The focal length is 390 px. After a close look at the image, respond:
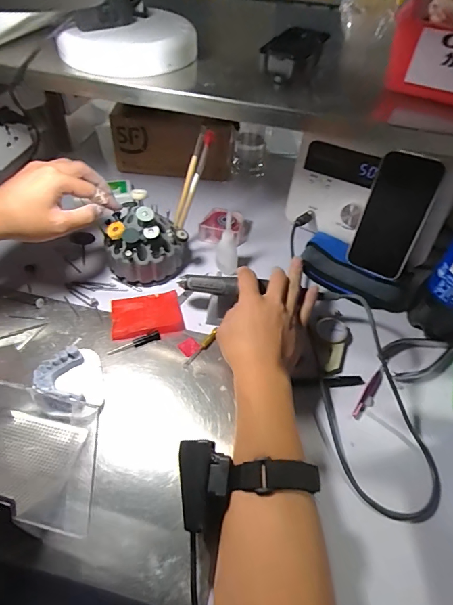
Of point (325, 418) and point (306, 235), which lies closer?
point (325, 418)

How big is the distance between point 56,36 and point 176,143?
11.07 inches

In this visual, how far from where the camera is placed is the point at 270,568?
275 mm

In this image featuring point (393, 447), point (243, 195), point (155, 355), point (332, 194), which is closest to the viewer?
point (393, 447)

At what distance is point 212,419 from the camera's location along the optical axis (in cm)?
41.5

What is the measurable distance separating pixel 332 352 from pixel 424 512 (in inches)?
7.07

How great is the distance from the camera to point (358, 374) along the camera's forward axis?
449 mm

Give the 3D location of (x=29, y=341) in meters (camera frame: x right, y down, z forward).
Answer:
(-0.237, 0.047, 0.469)

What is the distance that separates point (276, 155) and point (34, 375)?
577 mm

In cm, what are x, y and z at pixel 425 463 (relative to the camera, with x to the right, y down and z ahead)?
(19.8, 16.0, 38.7)

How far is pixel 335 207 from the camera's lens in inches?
22.12

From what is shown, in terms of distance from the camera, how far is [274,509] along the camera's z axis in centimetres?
29.6

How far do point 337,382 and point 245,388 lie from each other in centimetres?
12.8

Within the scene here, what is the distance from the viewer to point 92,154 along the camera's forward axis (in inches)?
30.95

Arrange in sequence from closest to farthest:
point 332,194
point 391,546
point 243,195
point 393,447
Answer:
point 391,546, point 393,447, point 332,194, point 243,195

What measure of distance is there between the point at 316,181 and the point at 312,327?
8.76 inches

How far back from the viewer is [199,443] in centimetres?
33.4

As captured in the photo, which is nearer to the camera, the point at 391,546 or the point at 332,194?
the point at 391,546

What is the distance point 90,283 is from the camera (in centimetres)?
53.4

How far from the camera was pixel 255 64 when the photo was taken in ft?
1.230

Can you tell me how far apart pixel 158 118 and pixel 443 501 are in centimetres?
62.2

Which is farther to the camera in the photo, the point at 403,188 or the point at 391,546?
the point at 403,188

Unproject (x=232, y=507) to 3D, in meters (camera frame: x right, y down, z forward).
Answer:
(0.005, 0.160, 0.306)
